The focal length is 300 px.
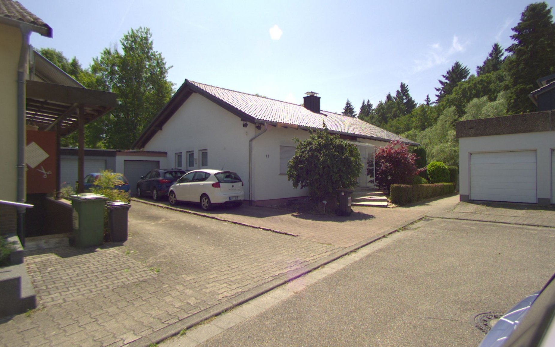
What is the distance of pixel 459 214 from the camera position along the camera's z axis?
35.0 feet

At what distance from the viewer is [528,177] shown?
12430mm

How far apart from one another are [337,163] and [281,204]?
362cm

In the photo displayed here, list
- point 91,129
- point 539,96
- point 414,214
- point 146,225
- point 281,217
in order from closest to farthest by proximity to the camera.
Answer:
point 146,225
point 281,217
point 414,214
point 539,96
point 91,129

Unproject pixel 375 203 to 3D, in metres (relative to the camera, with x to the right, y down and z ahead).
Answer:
(4.35, 1.26, 13.44)

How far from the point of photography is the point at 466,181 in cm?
1387

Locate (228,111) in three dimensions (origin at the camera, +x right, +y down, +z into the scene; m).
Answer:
(-2.41, -2.91, 14.50)

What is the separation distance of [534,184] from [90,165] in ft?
70.5

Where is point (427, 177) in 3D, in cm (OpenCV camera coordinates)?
(1054, 29, 2143)

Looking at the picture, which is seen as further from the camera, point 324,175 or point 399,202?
point 399,202

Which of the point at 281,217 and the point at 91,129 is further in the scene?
the point at 91,129

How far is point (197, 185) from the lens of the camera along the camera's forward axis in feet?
39.3

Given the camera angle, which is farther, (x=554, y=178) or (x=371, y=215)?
(x=554, y=178)

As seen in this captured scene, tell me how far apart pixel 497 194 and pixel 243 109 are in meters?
11.5

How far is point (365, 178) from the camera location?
64.3 feet

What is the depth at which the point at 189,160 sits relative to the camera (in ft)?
68.1

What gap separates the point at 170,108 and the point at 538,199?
61.0 ft

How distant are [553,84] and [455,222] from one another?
8.76 metres

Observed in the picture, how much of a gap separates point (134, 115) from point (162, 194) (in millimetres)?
22577

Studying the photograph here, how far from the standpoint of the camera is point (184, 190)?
12.6 m

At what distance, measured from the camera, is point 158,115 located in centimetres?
1882

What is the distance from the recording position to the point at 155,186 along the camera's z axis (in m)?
15.3

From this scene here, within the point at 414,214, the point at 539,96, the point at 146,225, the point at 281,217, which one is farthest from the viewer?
the point at 539,96
